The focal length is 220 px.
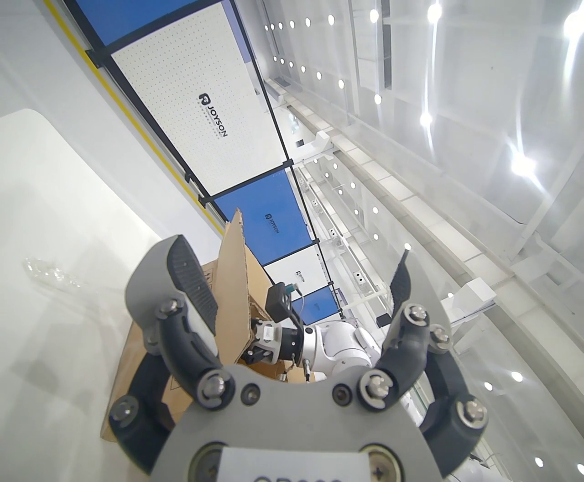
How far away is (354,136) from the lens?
11147 mm

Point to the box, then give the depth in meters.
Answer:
[233,293], 0.259 meters

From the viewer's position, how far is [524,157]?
555.4 cm

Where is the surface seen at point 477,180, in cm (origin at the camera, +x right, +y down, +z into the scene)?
(602.7, -202.4, 705.5)

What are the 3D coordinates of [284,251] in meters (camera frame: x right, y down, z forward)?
(-0.204, 0.171, 3.570)

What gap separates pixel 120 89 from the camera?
5.711 ft

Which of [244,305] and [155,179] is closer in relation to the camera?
[244,305]

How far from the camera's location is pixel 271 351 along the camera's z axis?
0.38 meters

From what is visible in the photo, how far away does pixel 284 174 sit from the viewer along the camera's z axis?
263.1 centimetres

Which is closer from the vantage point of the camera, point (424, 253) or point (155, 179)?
point (155, 179)

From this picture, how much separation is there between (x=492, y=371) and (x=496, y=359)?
58.5 centimetres

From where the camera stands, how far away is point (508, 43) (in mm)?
4618

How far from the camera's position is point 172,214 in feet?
6.07

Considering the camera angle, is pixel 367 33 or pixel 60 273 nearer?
pixel 60 273

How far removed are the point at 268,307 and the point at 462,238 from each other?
9388mm

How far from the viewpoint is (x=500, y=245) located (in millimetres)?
7056

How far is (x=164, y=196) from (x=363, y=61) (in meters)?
10.89

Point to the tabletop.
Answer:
(54,183)

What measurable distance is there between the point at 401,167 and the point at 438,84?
3268 mm
